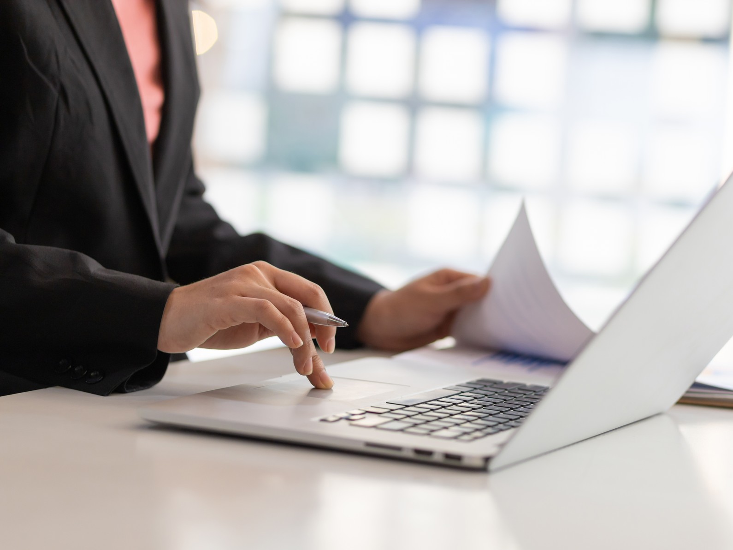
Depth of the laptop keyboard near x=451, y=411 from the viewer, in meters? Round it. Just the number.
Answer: 0.73
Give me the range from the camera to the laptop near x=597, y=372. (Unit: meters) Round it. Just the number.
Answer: 0.66
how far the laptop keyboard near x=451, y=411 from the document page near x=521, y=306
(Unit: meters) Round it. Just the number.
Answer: 0.27
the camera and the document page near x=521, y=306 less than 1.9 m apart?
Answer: yes
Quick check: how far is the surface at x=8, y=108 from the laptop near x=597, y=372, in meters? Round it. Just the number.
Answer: 0.50
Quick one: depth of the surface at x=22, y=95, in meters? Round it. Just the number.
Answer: 0.91
